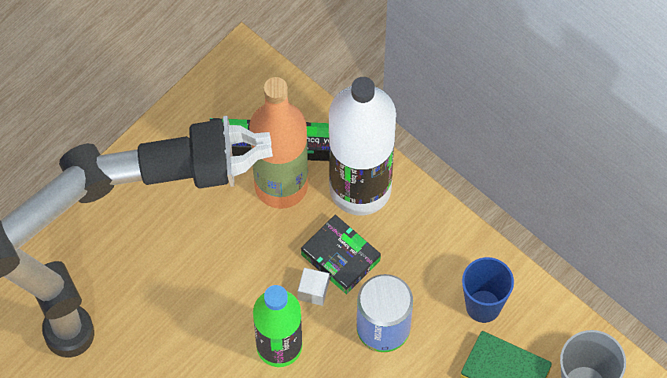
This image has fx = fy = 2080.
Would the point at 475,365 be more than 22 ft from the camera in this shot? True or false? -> false
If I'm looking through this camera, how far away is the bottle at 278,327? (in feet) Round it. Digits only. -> 9
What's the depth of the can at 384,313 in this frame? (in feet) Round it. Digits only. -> 9
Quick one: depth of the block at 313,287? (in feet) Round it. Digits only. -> 9
